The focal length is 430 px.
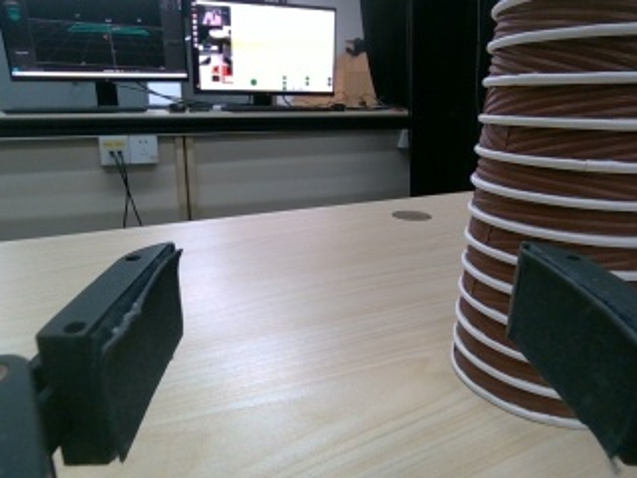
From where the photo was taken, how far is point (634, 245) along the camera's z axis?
16.4 cm

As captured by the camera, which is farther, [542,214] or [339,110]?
[339,110]

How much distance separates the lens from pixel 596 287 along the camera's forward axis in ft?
0.257

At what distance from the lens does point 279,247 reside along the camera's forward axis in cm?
41.3

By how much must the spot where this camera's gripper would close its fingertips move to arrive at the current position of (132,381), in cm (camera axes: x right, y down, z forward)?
(-3.7, 1.6, -4.3)

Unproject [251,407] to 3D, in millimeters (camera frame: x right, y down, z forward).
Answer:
(-31, 78, 199)

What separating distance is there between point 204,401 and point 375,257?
226 mm

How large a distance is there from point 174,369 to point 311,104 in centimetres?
182.6

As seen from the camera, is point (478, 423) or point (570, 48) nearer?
point (570, 48)

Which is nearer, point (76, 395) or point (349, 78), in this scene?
point (76, 395)

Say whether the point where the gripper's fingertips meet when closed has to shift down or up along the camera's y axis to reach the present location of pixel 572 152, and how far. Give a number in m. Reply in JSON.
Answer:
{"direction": "up", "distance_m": 0.040}

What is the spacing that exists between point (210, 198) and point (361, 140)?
59.7 cm

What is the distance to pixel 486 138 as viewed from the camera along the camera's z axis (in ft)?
0.645

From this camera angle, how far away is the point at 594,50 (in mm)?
154

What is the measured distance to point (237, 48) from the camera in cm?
168.0

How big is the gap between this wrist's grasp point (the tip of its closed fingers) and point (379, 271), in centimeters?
25.3

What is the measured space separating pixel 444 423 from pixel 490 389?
3.0 cm

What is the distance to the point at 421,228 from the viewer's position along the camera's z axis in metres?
0.489

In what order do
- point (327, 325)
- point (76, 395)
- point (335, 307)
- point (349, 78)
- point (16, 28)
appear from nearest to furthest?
1. point (76, 395)
2. point (327, 325)
3. point (335, 307)
4. point (16, 28)
5. point (349, 78)

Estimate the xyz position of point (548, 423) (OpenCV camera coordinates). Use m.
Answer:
(0.100, 0.080, 0.191)

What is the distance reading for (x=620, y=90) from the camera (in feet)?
0.504

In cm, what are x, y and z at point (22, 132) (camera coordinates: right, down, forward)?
(-79.3, -28.6, 112.2)

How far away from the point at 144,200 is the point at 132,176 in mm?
84

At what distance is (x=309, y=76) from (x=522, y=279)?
1.861 meters

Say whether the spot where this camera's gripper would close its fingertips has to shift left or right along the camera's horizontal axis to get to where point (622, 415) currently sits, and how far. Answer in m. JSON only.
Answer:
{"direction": "right", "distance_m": 0.042}

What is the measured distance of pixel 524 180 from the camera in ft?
0.581

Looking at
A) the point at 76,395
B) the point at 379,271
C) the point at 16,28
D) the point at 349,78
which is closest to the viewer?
the point at 76,395
